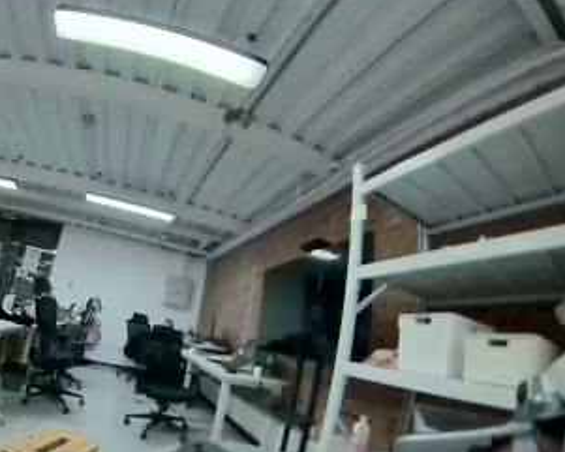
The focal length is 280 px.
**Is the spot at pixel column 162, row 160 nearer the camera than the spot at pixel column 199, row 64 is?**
no

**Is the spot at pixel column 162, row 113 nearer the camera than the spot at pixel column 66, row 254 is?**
yes

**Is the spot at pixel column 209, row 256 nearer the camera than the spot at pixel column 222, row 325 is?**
no

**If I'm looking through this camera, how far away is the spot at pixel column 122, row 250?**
4.35 meters

